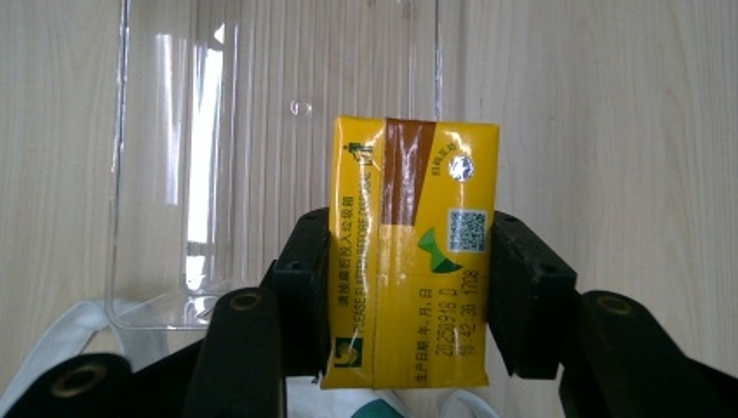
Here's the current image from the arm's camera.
Kindly provide the distance between the point at x=582, y=373 and the point at x=61, y=354.
(1) 29.3 cm
(2) 52.6 cm
(1) 29.3 cm
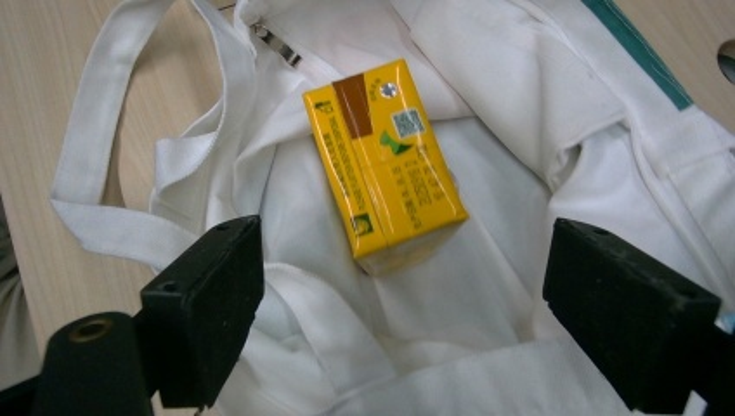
Kindly provide the distance between the point at x=527, y=221 and the point at x=404, y=111.
(1) 8.4 cm
(2) 14.6 cm
(2) 14.6 cm
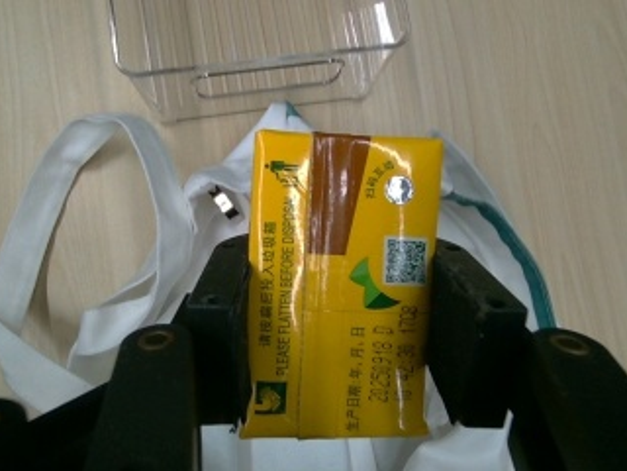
Kindly provide the distance between the point at x=124, y=203 and the point at x=508, y=256.
(1) 24.0 cm
(2) 12.2 cm
(3) 17.1 cm
(1) 24.0 cm
